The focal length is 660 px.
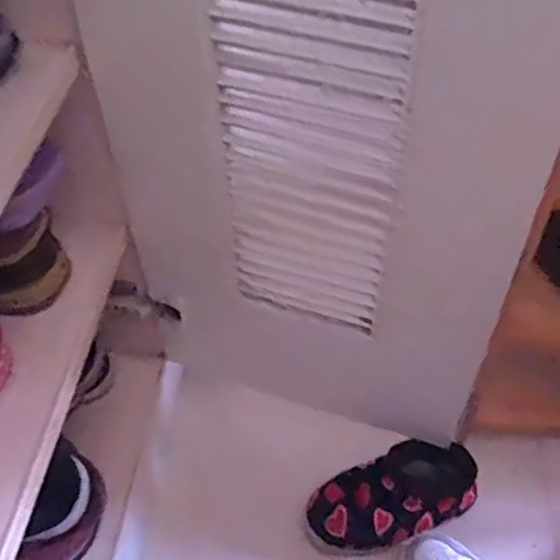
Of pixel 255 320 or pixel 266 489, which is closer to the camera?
pixel 255 320

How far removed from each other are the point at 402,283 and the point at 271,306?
14.9cm

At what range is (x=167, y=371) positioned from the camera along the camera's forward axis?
0.829 meters

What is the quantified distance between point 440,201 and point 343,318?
0.181 metres

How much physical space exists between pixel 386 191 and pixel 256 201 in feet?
0.403

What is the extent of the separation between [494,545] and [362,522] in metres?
0.173

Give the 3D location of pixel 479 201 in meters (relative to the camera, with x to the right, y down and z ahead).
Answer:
(0.154, -0.060, 0.502)

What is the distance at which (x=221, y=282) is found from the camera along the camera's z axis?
2.220 ft

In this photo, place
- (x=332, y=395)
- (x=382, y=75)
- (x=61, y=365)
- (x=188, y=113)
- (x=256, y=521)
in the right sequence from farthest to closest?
(x=256, y=521), (x=332, y=395), (x=61, y=365), (x=188, y=113), (x=382, y=75)

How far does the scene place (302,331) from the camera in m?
0.683

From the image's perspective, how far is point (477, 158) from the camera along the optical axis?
47.7 centimetres

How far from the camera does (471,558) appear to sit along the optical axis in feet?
2.288

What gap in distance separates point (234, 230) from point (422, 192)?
0.625 feet

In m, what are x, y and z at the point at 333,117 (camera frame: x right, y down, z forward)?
(0.040, -0.119, 0.493)

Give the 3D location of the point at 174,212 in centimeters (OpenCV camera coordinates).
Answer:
(-9.9, -6.2, 63.5)

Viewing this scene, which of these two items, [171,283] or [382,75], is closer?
[382,75]

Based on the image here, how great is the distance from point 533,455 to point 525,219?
41.9cm

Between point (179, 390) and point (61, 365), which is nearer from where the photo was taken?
point (61, 365)

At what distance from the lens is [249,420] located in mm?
867

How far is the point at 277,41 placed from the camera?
1.538 feet

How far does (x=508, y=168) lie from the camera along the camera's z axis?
476 millimetres

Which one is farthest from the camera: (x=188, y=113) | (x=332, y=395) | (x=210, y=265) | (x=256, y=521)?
(x=256, y=521)

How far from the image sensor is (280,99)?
500mm
